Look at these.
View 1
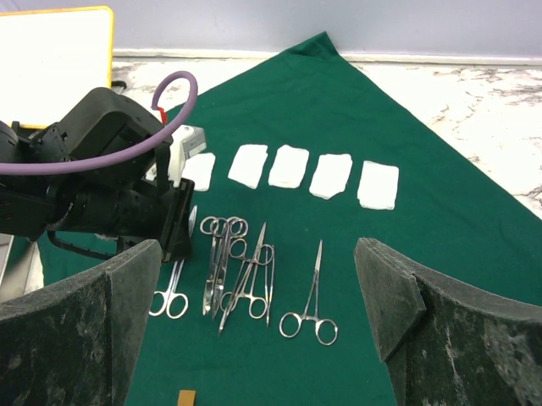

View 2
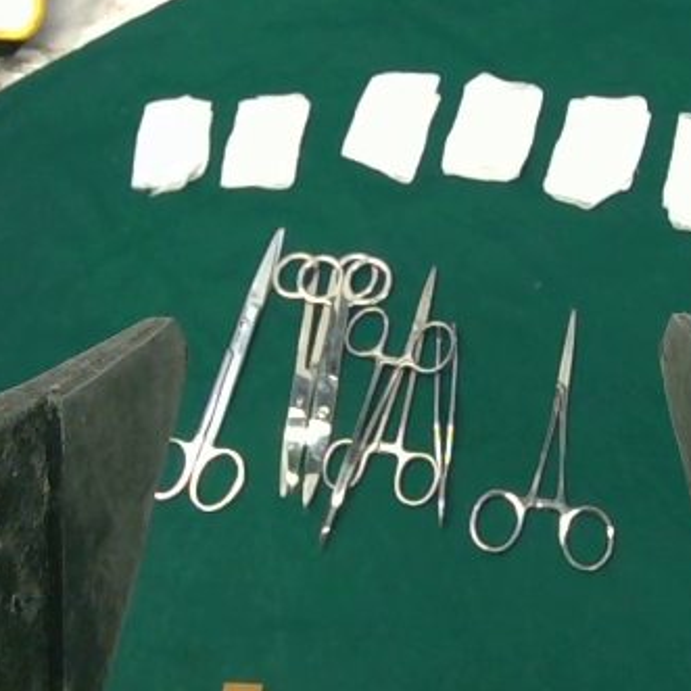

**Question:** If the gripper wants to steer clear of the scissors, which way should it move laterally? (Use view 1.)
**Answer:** Right

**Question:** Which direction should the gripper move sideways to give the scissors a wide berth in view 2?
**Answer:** Right

